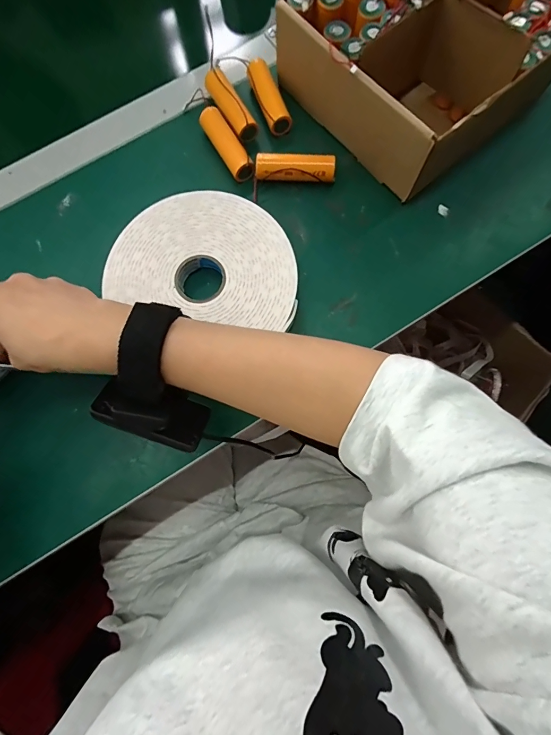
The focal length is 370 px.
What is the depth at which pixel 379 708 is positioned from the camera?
0.141 metres

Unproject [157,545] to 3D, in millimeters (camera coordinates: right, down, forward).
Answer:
(-136, 206, 429)

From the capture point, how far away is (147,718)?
183mm

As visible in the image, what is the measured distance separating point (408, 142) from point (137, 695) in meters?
0.401

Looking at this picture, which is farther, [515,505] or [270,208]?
[270,208]

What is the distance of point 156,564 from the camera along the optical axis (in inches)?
16.28

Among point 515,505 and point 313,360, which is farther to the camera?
point 313,360

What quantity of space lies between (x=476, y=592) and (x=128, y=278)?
310 millimetres

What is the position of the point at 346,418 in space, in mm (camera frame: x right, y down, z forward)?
(38, 27, 198)

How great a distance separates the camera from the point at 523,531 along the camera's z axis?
0.134 metres

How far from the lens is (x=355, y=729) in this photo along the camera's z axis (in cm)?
13.1

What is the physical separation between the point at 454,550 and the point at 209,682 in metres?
0.139

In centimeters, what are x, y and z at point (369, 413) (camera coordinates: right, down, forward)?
(4.9, 2.4, 19.5)

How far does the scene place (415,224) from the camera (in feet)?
1.125

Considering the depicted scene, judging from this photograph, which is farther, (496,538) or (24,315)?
(24,315)

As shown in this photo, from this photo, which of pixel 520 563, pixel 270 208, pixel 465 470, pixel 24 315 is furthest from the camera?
pixel 270 208

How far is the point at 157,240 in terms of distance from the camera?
1.055 ft

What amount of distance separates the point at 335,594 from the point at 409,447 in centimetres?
10.6

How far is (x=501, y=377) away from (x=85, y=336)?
2.747 ft

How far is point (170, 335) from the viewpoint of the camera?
20.9cm

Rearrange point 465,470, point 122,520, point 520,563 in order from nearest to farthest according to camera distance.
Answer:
1. point 520,563
2. point 465,470
3. point 122,520

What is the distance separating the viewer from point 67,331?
0.206 metres

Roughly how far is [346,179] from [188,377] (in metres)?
0.257
